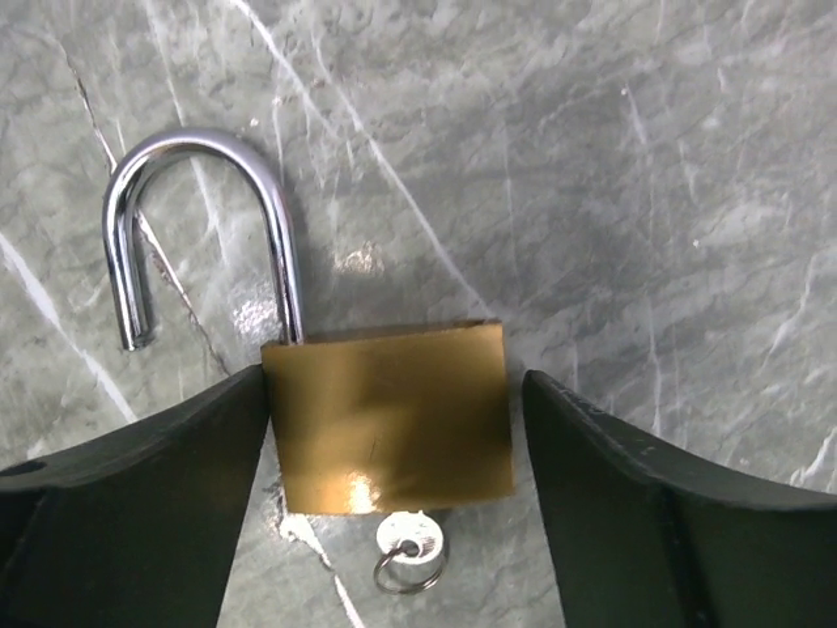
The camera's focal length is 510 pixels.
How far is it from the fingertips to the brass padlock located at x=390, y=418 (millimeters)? Approximately 15 mm.
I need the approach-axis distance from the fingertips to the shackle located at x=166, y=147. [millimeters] Looks like 45 mm.
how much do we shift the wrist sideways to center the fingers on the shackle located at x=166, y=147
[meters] 0.065 m to the left or so.
